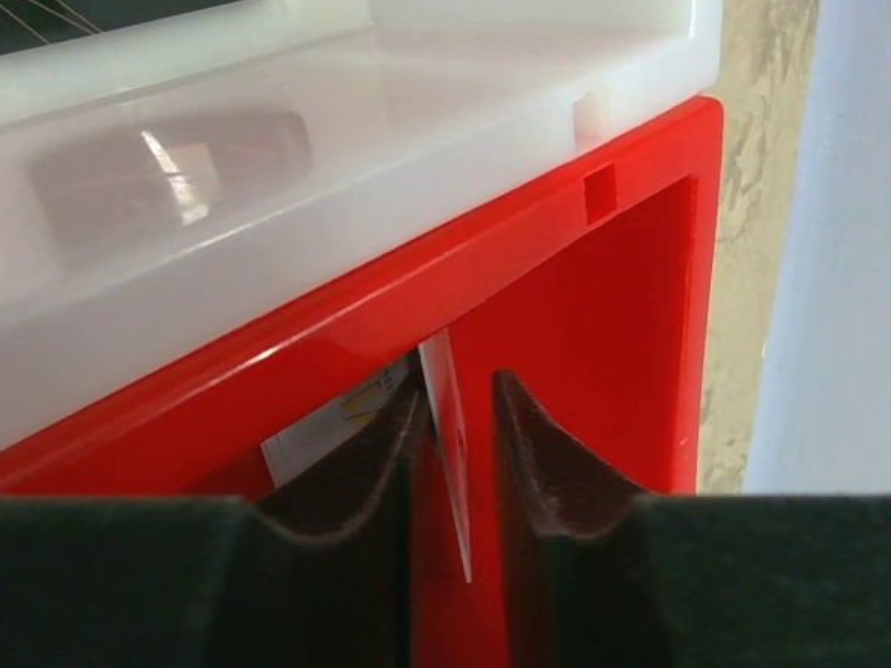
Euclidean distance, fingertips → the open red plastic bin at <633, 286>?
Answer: about 0.045 meters
